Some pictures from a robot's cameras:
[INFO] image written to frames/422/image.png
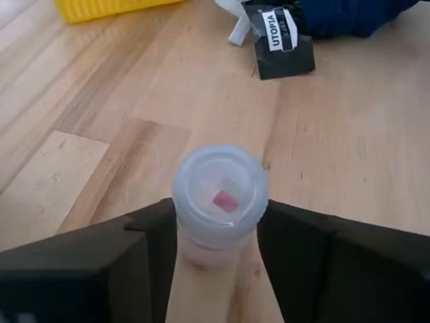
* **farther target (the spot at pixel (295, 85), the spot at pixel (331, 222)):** spot at pixel (295, 85)
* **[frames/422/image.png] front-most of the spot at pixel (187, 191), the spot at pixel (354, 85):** spot at pixel (187, 191)
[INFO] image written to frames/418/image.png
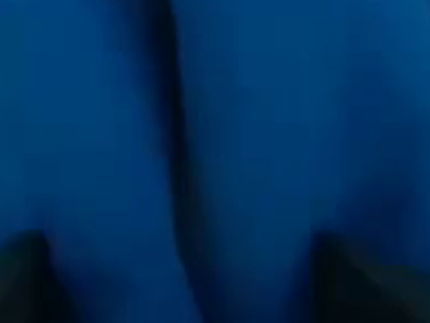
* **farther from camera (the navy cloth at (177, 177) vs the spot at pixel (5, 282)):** navy cloth at (177, 177)
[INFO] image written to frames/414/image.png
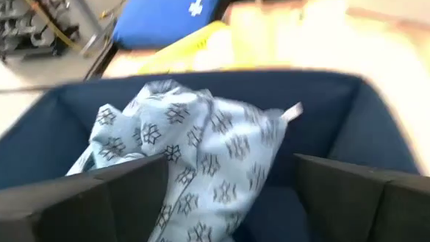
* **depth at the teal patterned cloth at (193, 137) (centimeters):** 11.7
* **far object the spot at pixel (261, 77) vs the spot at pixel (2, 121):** spot at pixel (2, 121)
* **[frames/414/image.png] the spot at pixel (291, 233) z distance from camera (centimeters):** 21.4
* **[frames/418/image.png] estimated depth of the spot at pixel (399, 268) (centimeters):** 9.6
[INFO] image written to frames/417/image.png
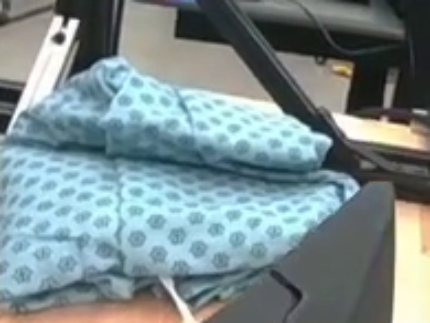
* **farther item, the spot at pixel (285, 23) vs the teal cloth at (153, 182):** spot at pixel (285, 23)
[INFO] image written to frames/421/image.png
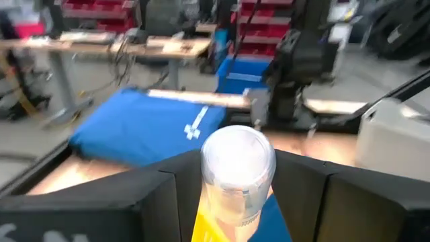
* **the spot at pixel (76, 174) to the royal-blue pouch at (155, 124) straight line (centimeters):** 13.4
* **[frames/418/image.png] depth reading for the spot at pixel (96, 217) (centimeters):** 10.1
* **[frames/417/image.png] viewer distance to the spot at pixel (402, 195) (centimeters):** 59.0
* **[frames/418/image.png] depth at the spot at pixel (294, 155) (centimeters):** 10.6
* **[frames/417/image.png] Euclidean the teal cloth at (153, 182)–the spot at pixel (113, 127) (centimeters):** 4.5
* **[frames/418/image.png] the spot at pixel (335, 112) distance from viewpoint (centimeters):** 10.8
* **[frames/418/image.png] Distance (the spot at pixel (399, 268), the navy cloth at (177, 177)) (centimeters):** 3.3
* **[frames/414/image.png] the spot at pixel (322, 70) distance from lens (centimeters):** 15.5
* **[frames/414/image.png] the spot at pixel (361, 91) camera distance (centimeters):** 15.2
